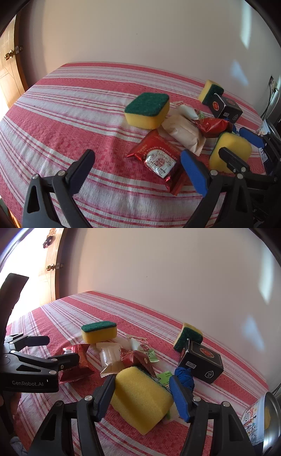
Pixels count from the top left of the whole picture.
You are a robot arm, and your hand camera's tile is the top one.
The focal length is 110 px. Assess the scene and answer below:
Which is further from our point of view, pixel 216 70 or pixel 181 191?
pixel 216 70

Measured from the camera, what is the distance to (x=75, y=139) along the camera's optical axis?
140 millimetres

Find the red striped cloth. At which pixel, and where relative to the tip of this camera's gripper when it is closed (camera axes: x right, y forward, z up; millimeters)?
[70,112], offset (-127, 45, 50)

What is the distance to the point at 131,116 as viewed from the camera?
16.1cm

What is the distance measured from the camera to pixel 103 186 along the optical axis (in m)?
0.10

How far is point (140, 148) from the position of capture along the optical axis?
0.13 metres

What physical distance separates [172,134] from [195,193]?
9.8cm

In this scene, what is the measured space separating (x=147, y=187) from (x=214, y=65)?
0.51m

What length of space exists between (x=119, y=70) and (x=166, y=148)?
0.970ft

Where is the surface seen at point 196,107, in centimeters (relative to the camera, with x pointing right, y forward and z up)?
(14.6, 23.4, 3.2)

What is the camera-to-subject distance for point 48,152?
116 mm

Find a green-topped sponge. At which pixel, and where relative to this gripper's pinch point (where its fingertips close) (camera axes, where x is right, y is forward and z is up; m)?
(147, 110), offset (0.015, 0.026, 0.049)

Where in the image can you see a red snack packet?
[158,160]

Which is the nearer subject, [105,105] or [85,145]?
[85,145]

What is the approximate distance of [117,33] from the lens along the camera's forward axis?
302 mm

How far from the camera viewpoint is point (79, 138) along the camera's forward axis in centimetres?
14.2

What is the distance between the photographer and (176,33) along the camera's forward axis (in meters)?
0.28

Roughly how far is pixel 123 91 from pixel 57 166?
0.20 m

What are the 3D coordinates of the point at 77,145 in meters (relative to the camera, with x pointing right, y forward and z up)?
(-0.087, 0.134, -0.036)

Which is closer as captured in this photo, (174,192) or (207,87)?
(174,192)
